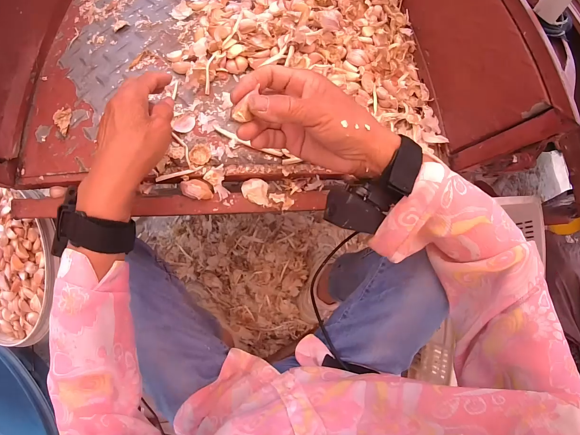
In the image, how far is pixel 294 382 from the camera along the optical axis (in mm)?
284

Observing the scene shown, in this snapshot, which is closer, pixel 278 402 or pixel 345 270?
pixel 278 402

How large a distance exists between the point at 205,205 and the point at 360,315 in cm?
24.5

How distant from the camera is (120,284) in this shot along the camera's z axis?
21.0 cm

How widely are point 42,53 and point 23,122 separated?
125 millimetres

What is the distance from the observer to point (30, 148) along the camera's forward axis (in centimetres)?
26.7

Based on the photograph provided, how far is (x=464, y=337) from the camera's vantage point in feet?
0.821

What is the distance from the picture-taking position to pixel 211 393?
1.140ft

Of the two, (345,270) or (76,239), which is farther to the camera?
(345,270)

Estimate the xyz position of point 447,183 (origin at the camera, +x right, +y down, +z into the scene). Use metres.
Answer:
(0.137, -0.027, 0.225)

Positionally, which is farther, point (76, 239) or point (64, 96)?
point (64, 96)

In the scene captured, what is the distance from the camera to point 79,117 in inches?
11.56

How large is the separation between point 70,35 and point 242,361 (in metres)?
0.592

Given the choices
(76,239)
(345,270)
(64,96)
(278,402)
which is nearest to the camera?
(76,239)

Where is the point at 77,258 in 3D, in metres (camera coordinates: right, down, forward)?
(-0.155, 0.033, 0.174)

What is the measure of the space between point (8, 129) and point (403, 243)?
0.479 m

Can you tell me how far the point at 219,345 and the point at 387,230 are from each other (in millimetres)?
306

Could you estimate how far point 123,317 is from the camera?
21.9cm

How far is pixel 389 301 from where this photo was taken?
0.347 meters

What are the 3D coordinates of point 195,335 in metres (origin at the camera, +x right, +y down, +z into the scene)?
(-0.128, 0.168, 0.375)

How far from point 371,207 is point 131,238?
0.685 ft

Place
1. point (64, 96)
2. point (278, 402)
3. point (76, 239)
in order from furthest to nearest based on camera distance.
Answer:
point (64, 96)
point (278, 402)
point (76, 239)

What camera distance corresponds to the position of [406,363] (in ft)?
1.182
